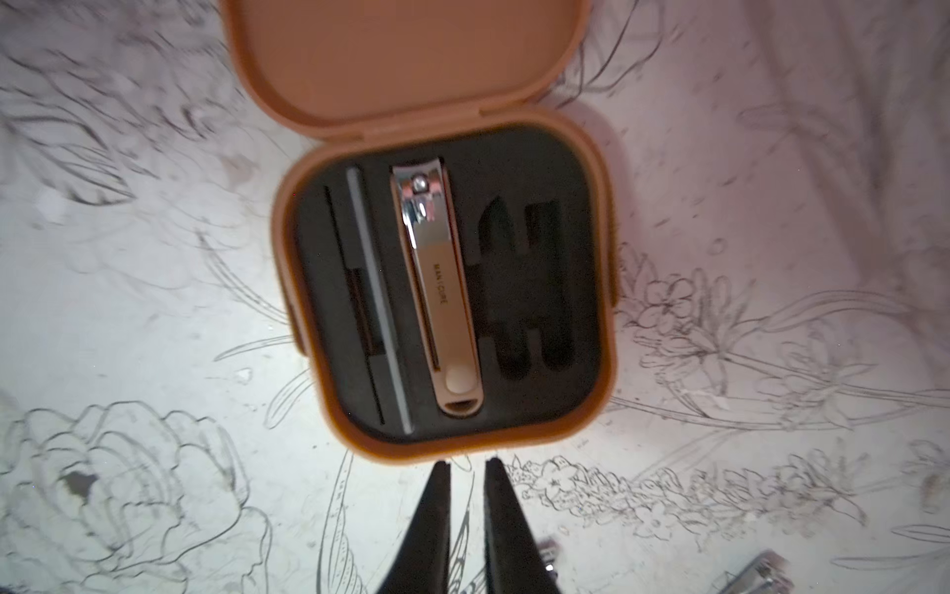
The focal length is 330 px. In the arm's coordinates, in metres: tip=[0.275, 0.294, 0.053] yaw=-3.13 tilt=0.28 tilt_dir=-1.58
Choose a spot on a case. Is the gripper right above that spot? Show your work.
Case: at (406, 56)
Spot straight below the gripper: (469, 417)
Offset right in the picture ≈ -0.021 m
Offset up in the picture ≈ 0.117 m
Picture right, in the arm's axes = (cos(yaw), sin(yaw)) = (cos(-3.13), sin(-3.13)) = (-1.000, -0.012)
Picture up, in the arm's axes = (-sin(yaw), cos(yaw)) = (0.012, -1.000)
Move = offset right × picture right + offset up × picture up = -0.021 × (-1.000, -0.012) + 0.117 × (0.012, -1.000) = (0.022, -0.117) m
Goal = tip + move = (0.275, 0.294) + (0.022, -0.117) = (0.297, 0.177) m
Length of the move = √(0.022² + (-0.117)²) = 0.119 m
Lined up (within 0.02 m)? 0.119 ≥ 0.02, so no
